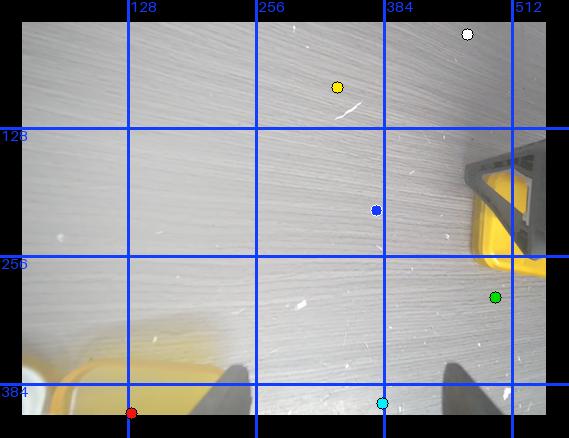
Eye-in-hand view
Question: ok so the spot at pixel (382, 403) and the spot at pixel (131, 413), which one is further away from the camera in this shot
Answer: spot at pixel (382, 403)

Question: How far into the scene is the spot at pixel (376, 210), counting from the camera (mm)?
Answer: 203

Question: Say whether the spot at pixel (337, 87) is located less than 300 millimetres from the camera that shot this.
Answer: Yes.

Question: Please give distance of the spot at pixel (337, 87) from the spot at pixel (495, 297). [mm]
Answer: 197

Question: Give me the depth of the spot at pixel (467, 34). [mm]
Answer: 240

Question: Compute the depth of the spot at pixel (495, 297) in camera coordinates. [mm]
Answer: 234

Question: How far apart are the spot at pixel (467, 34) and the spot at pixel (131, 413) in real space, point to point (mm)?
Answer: 322

